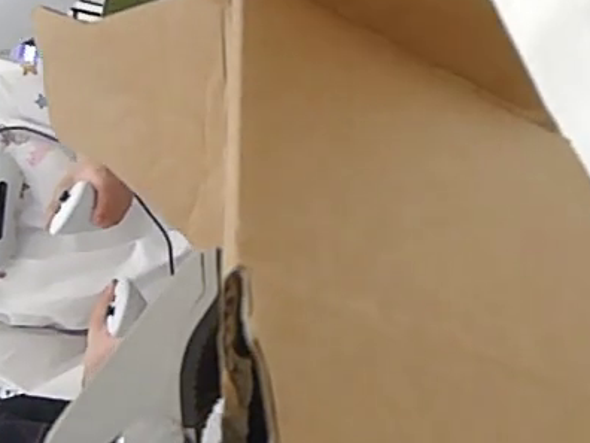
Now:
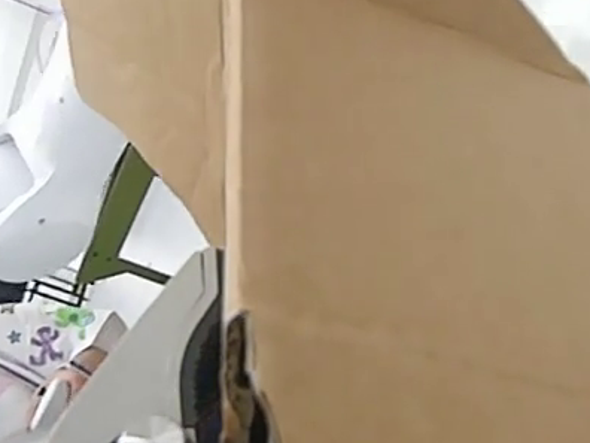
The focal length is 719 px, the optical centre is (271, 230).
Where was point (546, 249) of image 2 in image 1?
moved
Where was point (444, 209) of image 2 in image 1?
moved
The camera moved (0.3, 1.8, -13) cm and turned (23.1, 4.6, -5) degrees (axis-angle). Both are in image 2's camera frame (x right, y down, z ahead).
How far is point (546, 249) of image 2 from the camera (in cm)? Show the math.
Match in image 1: it moved, so can't triangulate
Depth ≈ 9.2 cm
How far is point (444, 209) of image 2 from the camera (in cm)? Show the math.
Match in image 1: it moved, so can't triangulate
Depth ≈ 9.2 cm
